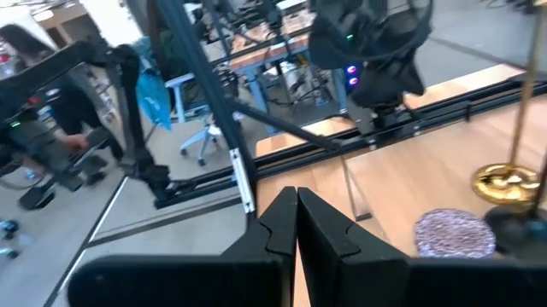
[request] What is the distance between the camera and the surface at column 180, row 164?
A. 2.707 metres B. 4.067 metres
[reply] A
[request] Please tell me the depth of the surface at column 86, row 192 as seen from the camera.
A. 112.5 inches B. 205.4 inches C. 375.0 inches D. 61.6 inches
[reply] A
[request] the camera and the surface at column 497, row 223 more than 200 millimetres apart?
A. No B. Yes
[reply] B
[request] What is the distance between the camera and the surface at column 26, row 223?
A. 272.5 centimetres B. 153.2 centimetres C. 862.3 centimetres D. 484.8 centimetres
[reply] A
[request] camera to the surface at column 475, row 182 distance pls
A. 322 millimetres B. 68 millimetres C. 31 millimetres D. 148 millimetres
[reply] A
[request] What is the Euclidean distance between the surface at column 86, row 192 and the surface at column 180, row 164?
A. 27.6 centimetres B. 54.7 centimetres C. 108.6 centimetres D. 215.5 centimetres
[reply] C
